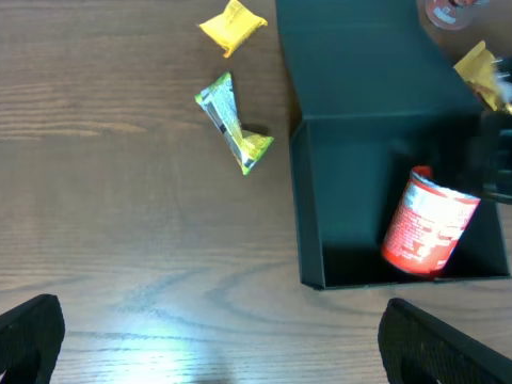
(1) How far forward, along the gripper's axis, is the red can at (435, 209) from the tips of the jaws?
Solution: 9 in
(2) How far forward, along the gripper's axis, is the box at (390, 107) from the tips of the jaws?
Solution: 12 in
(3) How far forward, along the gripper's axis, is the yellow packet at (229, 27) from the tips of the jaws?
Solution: 17 in
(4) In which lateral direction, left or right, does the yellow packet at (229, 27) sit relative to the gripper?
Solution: right
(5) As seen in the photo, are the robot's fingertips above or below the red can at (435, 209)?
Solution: below
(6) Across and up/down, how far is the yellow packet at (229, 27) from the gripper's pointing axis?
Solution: 1 in right, 3 in up
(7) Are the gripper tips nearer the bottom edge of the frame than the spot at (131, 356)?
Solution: no
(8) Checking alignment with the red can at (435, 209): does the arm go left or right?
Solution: right
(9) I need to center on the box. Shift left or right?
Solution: right
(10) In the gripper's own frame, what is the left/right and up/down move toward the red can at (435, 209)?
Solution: 9 in right, 4 in down
